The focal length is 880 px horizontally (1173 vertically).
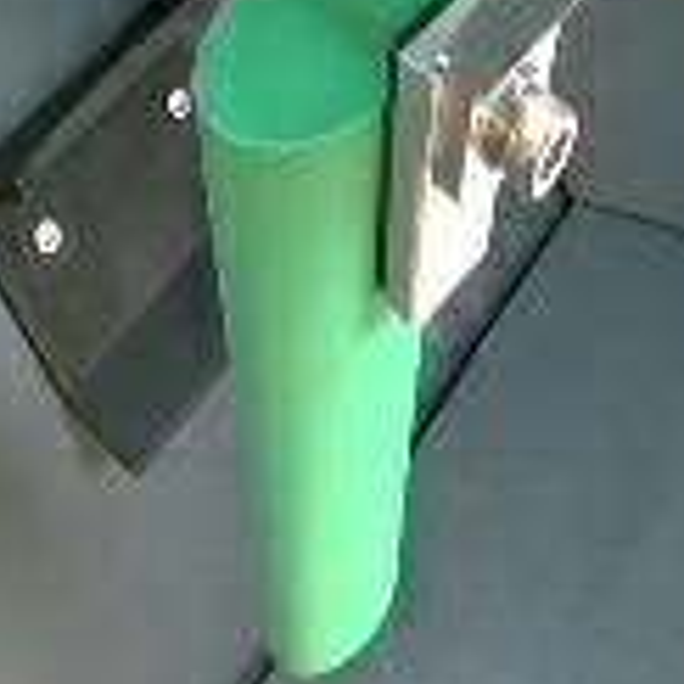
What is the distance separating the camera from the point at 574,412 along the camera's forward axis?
1.697ft

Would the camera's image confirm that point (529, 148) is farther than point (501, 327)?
No

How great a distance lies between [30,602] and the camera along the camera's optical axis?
357 mm

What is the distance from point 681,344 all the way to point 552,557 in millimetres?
147

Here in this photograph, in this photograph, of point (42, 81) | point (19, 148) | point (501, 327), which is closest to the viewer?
point (19, 148)

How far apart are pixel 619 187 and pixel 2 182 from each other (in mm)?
411

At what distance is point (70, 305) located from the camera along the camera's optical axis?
1.172ft

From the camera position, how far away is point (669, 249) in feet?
1.897

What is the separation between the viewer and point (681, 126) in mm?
556

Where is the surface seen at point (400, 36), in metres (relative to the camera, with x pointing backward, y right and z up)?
(-0.114, 0.008, 0.030)

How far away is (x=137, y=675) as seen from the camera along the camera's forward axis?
39.1 cm

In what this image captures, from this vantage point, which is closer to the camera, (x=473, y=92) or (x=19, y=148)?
(x=473, y=92)

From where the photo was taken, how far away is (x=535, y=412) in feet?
1.683

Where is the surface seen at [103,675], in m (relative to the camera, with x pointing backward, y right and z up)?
(-0.380, -0.105, -0.111)

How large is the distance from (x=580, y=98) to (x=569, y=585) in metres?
0.229

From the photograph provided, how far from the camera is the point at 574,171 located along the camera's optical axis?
57.2 centimetres

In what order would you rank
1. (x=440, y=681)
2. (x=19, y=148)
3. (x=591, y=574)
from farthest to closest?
(x=591, y=574), (x=440, y=681), (x=19, y=148)

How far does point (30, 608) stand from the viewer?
1.172 ft

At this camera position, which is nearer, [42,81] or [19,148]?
[19,148]

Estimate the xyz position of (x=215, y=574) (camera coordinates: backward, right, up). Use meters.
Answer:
(-0.417, -0.061, -0.084)

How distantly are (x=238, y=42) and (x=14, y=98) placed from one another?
0.252 meters

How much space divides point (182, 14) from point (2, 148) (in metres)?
0.079

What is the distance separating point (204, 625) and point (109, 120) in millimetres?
181
